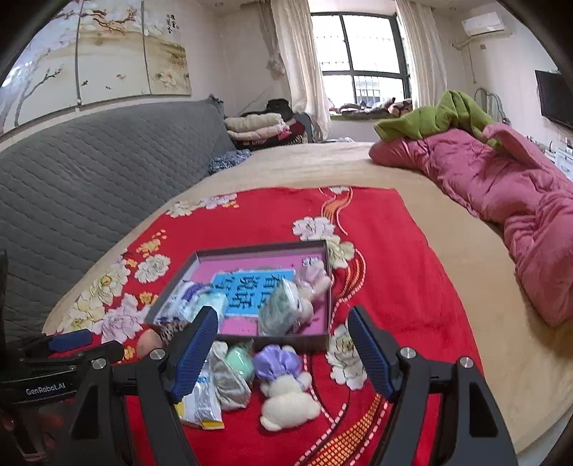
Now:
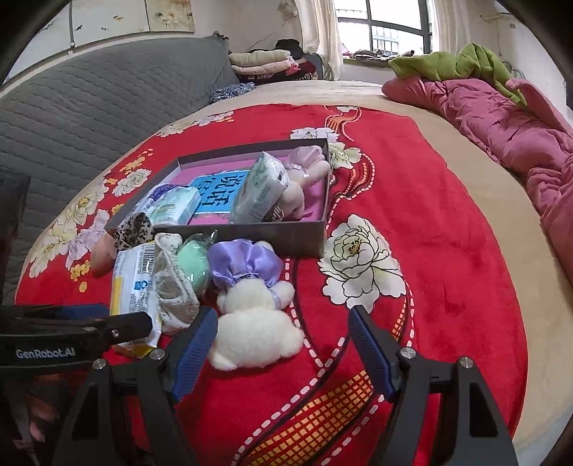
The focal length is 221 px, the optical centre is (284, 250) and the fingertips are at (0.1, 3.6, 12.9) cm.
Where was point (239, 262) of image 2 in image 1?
[276, 366]
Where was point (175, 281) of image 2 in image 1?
[235, 381]
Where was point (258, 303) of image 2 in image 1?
[291, 390]
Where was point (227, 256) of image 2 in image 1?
[268, 362]
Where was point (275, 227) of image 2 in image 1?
[295, 337]
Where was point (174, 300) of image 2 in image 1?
[234, 391]
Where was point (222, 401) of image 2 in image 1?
[273, 448]
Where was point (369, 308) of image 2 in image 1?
[360, 386]
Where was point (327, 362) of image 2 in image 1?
[336, 419]
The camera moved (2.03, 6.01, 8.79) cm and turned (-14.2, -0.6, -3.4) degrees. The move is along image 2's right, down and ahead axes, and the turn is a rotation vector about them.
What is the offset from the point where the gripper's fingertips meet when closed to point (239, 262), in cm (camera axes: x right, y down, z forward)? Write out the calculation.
Match in image 1: (276, 366)
Lens distortion: too large to triangulate
Depth ≈ 15.5 cm
Right of the camera = (x - centre x) × depth / focal length = (239 - 284) × 15.5 / 221 = -3.2 cm
Down from the camera = (y - centre y) × depth / focal length = (262 - 250) × 15.5 / 221 = 0.8 cm
Offset = (right, down, depth) - fingertips = (-3.2, 0.8, 15.5) - (0.1, 3.6, 12.9) = (-3.3, -2.8, 2.6) cm
Between the fingers? no
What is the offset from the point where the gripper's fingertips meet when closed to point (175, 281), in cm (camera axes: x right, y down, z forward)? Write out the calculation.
Match in image 1: (235, 381)
Lens distortion: large, but it has little effect on this depth
With the camera's turn undone = (235, 381) rotated by (14.2, 0.6, 3.4) degrees = (237, 312)
Parallax in x = 237 - 175 = 62 px
Pixels from centre = 237 - 284 = -47 px
Depth = (focal length × move right - pixels from centre × move ahead) / parallax = (221 × 2.03 - (-47) × 8.79) / 62 = (448.63 - (-413.13)) / 62 = 861.76 / 62 = 13.9 cm
Right of the camera ≈ -7.6 cm
Down from the camera ≈ 2.2 cm
Offset = (right, down, depth) - fingertips = (-7.6, 2.2, 13.9) - (0.1, 3.6, 12.9) = (-7.7, -1.4, 1.0) cm
Between the fingers? no
